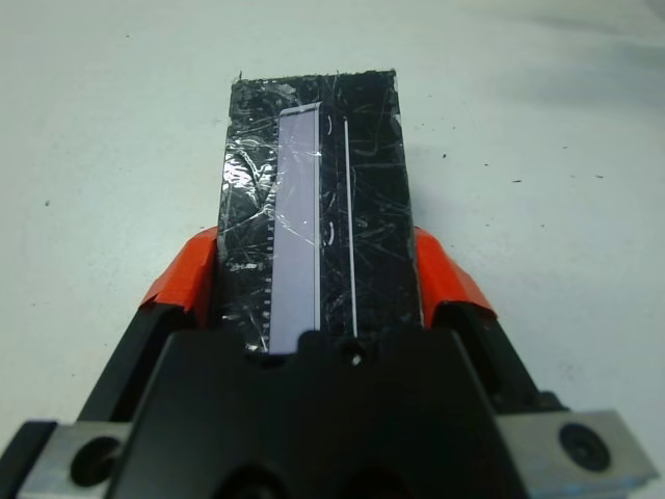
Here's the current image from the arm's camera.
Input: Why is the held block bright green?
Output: It's mostly black, not green.
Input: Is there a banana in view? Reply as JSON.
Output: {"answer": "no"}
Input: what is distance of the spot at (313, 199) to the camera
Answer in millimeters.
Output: ~110 mm
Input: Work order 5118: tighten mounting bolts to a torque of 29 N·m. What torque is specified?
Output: The specified torque is 29 N·m.
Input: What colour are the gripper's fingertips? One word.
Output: Orange
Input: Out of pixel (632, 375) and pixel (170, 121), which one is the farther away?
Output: pixel (170, 121)
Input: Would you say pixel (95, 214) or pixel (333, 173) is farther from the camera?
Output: pixel (95, 214)
